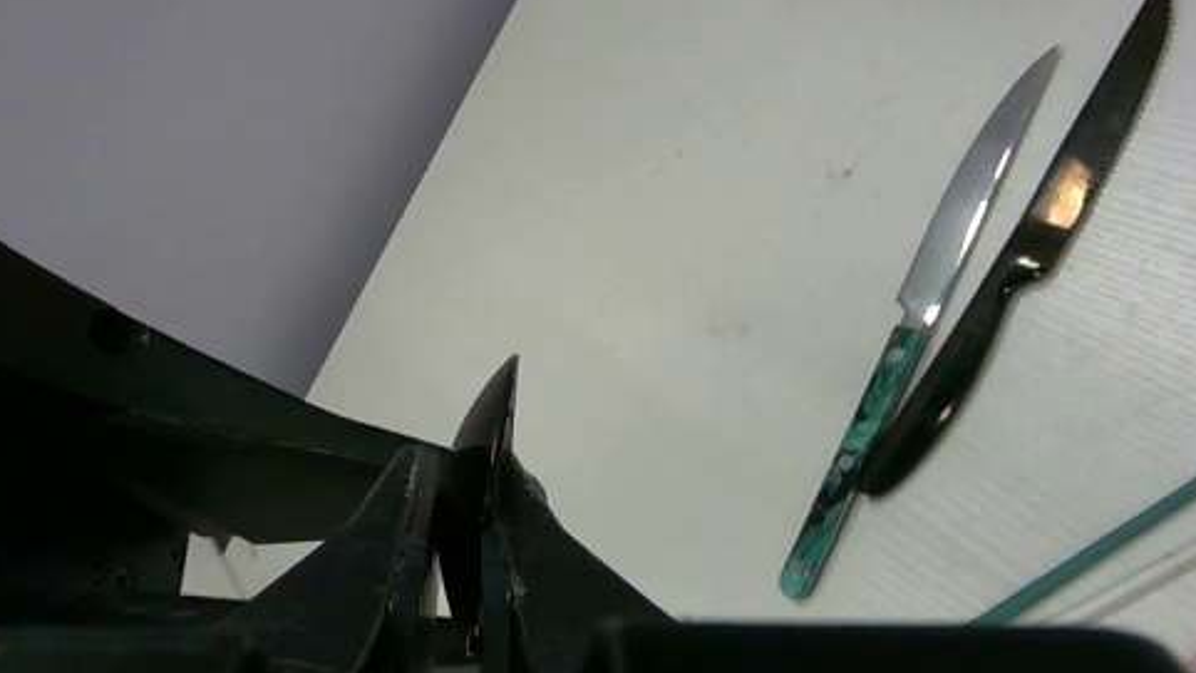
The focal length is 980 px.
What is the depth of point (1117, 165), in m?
0.34
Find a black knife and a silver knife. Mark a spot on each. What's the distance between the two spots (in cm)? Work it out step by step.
Black knife: at (1095, 140), depth ≈ 34.9 cm
Silver knife: at (963, 207), depth ≈ 37.8 cm
Offset across the image ≈ 3.9 cm
Depth offset = 37.8 - 34.9 = 2.9 cm
Total distance = sqrt(offset across the image^2 + depth offset^2) = sqrt(3.9^2 + 2.9^2) = 4.9 cm
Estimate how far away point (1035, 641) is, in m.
0.03
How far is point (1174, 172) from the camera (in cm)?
33.0
